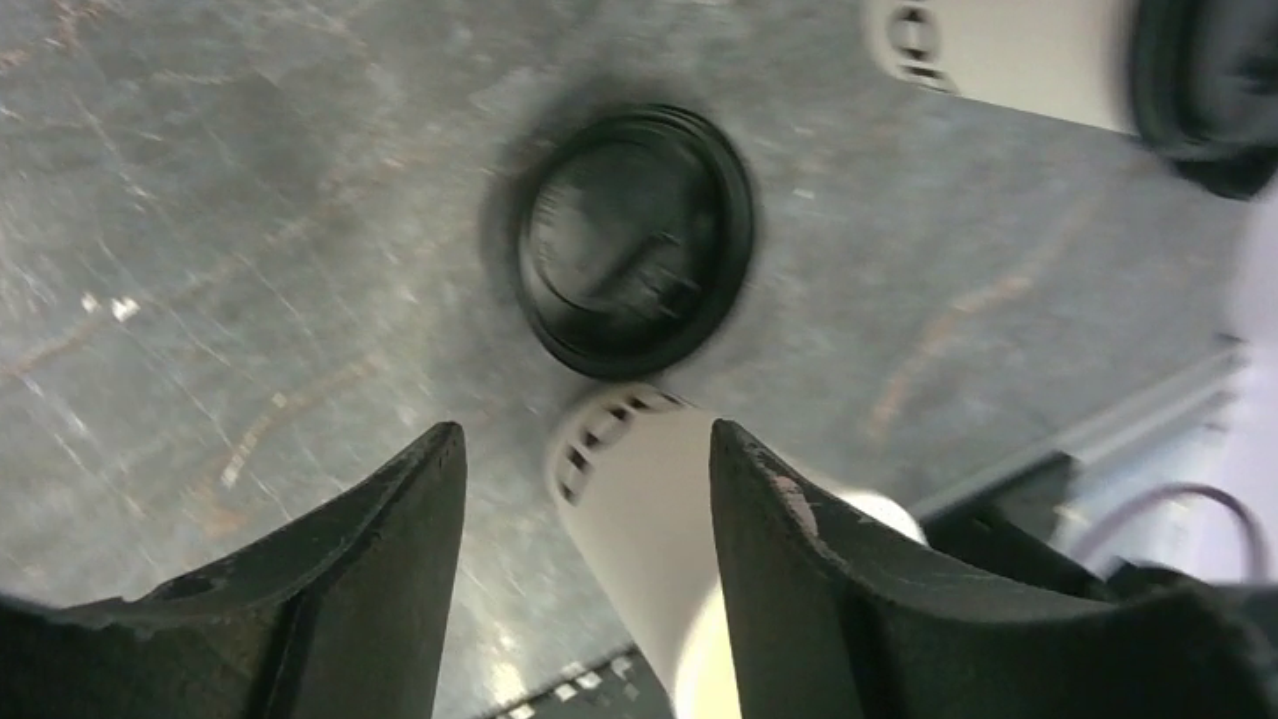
Q1. The open cup or the loose lid, farther from camera?
A1. the loose lid

Q2. What's the minimum gripper opening that fits around the loose lid? Report lengths in inches.
A2. about 3.7 inches

